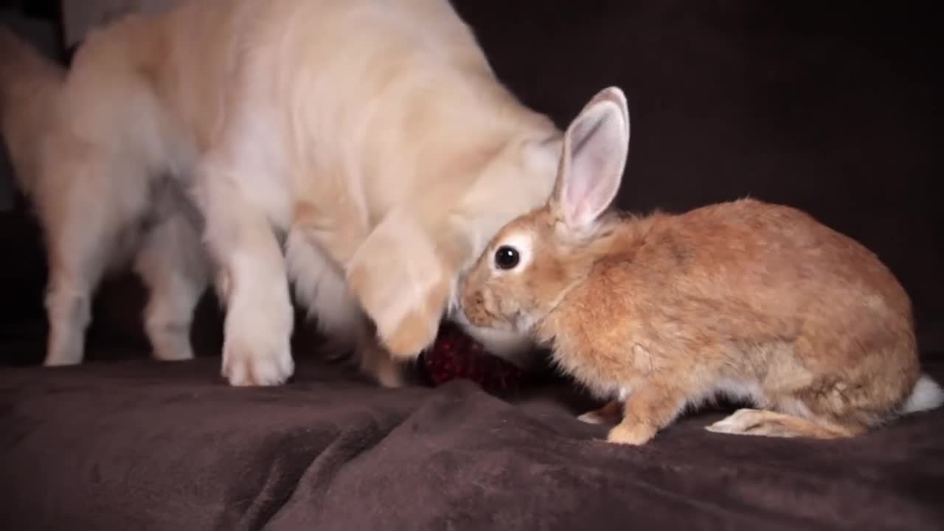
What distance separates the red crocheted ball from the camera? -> 3.4 feet.
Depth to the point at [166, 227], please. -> 4.8 feet.
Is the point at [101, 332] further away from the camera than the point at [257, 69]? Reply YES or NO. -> YES.
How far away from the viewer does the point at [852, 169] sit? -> 4.0 feet.
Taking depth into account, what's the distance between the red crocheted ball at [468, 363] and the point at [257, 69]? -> 1.1 feet.
